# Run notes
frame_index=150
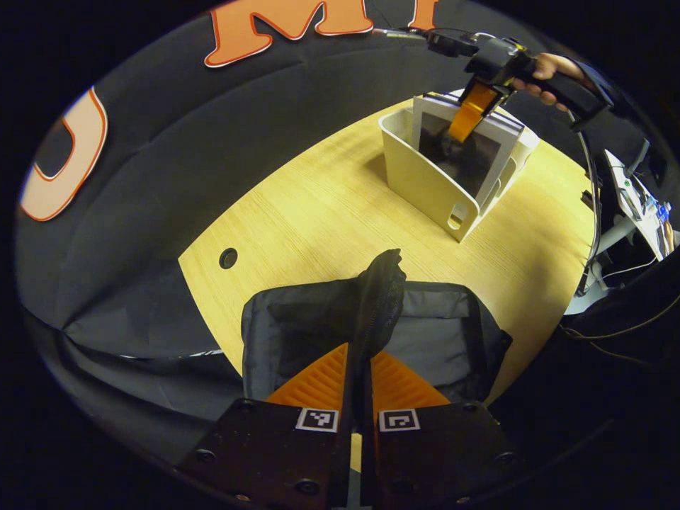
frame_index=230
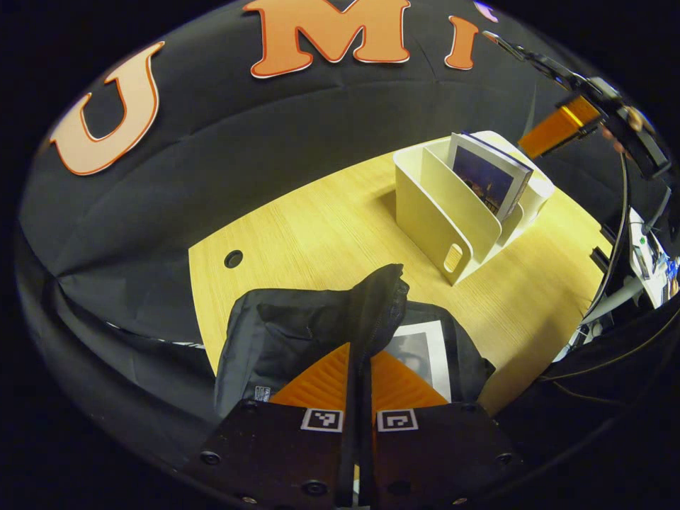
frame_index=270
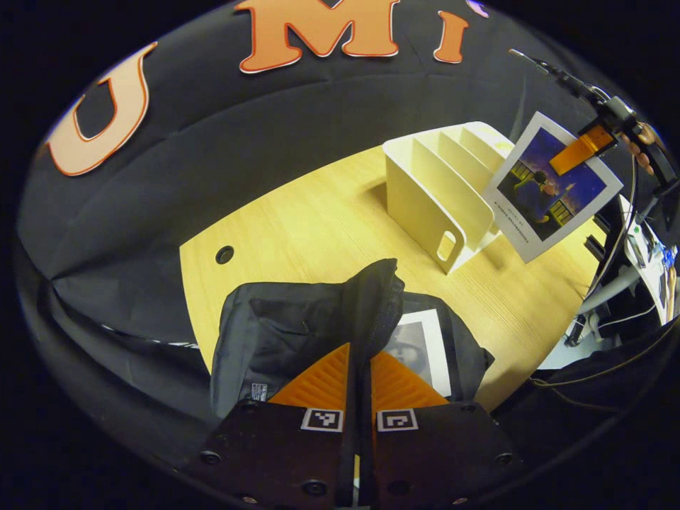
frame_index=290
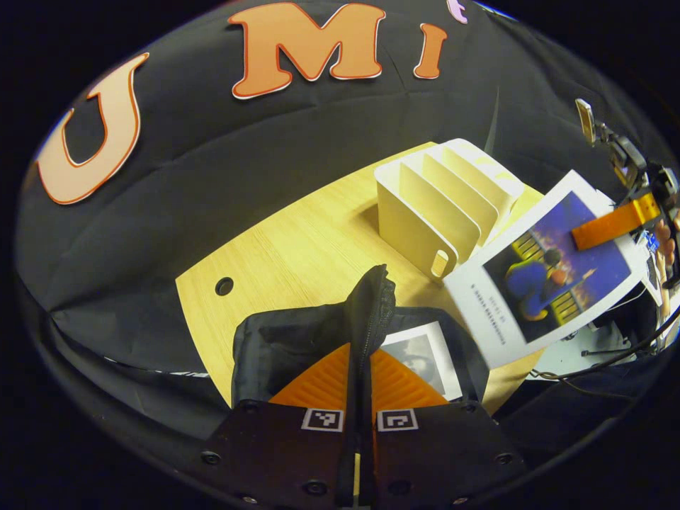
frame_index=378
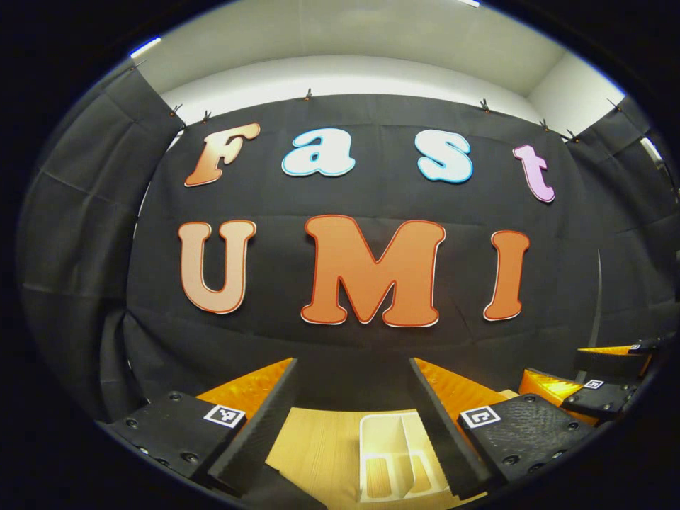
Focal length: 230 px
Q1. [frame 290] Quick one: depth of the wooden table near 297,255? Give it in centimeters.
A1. 53.7cm

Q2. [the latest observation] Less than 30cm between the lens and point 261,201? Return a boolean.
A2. false

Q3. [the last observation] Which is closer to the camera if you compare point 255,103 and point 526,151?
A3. point 526,151

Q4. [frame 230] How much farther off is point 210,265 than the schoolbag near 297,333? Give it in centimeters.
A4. 18.7cm

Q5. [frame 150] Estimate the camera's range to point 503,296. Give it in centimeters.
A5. 33.8cm

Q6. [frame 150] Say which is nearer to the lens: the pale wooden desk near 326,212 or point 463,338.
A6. point 463,338

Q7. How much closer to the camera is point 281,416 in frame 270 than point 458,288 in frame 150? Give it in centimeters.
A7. 27.1cm

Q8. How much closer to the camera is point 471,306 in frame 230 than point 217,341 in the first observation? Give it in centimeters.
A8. 5.7cm

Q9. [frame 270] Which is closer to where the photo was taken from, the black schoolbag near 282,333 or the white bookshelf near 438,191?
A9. the black schoolbag

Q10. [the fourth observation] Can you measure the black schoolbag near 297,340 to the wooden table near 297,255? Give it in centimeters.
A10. 24.3cm

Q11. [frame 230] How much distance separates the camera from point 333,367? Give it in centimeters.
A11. 10.8cm

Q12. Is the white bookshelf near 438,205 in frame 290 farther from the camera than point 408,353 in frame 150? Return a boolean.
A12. true

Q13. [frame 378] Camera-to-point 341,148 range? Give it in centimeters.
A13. 64.0cm

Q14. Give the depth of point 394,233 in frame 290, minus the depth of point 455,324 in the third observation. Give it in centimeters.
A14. 16.7cm

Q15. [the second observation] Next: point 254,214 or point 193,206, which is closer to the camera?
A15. point 193,206

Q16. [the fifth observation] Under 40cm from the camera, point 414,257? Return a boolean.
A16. false

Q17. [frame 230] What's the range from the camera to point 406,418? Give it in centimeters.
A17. 5.8cm

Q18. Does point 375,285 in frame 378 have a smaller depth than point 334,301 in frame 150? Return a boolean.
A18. false

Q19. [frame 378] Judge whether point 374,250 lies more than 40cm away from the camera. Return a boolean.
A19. true

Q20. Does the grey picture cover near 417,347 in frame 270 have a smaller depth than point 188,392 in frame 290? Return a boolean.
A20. true

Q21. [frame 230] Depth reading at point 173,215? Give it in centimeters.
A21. 46.1cm

